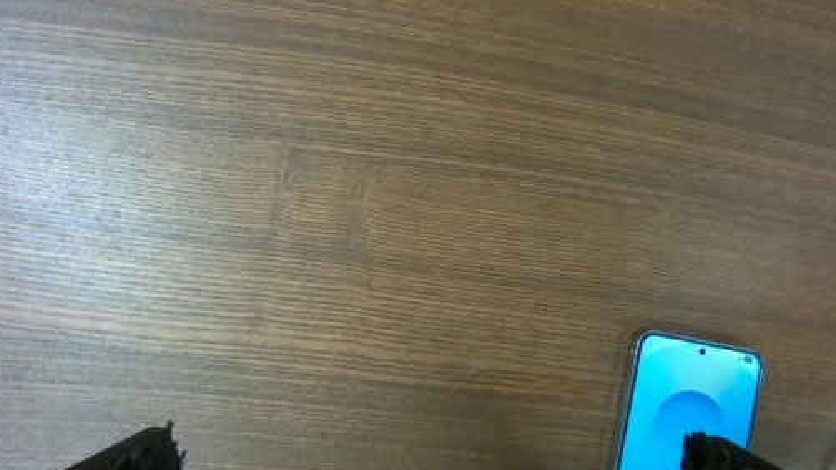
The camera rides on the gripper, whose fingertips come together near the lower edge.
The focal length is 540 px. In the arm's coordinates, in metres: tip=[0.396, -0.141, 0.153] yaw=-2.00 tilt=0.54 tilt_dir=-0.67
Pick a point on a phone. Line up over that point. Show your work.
Phone: pixel (697, 377)
Where the gripper would land: (391, 363)
Gap right in the image ≈ 0.157 m
Gap up in the image ≈ -0.009 m
Image right, in the arm's axes = (cos(yaw), sin(yaw)) = (cos(-2.00), sin(-2.00)) = (-0.416, -0.909)
Image up, in the arm's axes = (-sin(yaw), cos(yaw)) = (0.909, -0.416)
Move = gap right · image right + gap up · image up = 0.157 · (-0.416, -0.909) + (-0.009) · (0.909, -0.416) = (-0.073, -0.139) m
Goal = tip + move = (0.396, -0.141) + (-0.073, -0.139) = (0.323, -0.280) m
Length of the move = √((-0.073)² + (-0.139)²) = 0.157 m
Lined up to begin with (within 0.02 m)? 0.157 ≥ 0.02, so no
